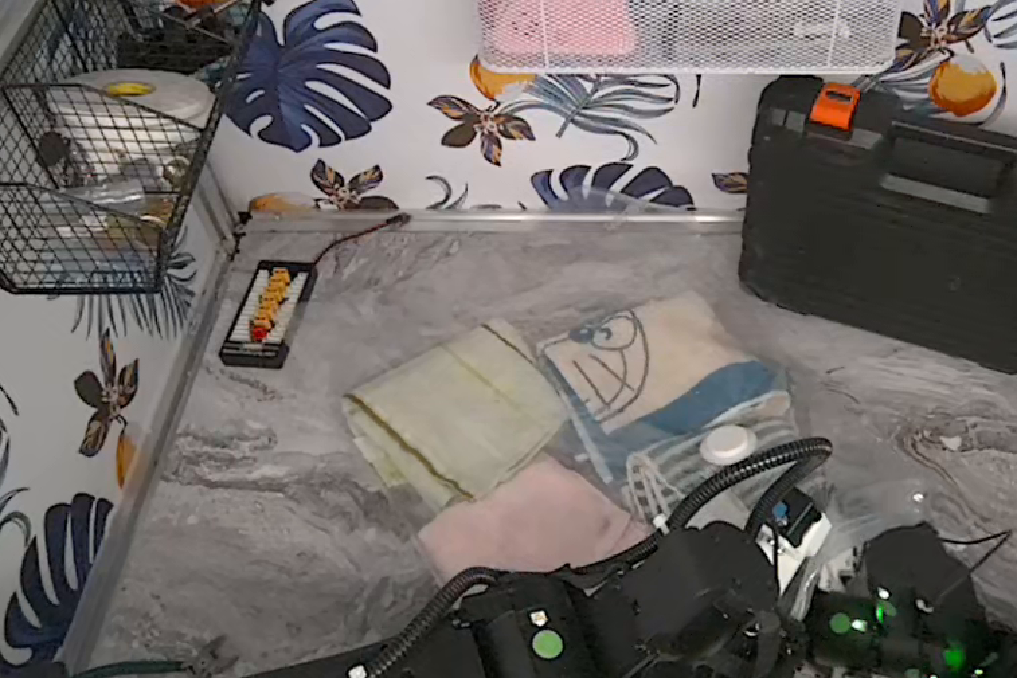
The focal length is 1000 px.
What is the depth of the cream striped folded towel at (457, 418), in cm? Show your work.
Physical span ≈ 19.1 cm
Opposite edges: (373, 465), (541, 372)
Span in pixels = √((541 − 373)² + (465 − 372)²) = 192 px
Depth = focal length × physical span / span in pixels = 1000 × 19.1 / 192 = 99.5 cm
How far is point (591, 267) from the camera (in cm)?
120.5
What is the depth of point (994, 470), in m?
1.020
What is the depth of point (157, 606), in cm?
92.8
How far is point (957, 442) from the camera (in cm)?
104.1
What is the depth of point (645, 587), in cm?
53.8
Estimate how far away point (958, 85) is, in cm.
111.2
